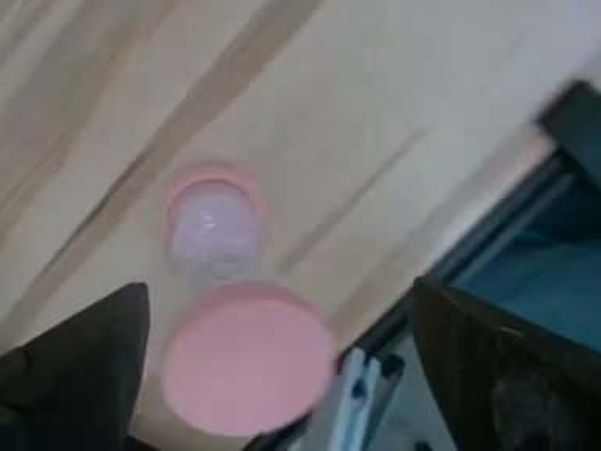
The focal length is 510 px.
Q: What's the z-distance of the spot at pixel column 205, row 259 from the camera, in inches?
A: Around 7.0 in.
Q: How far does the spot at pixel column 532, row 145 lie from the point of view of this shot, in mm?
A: Around 241 mm.
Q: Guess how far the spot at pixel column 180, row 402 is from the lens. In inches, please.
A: Around 5.0 in.
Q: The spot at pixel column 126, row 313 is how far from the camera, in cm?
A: Around 8.6 cm.
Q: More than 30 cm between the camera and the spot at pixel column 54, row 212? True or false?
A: False.
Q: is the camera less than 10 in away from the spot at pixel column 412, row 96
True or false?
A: True.
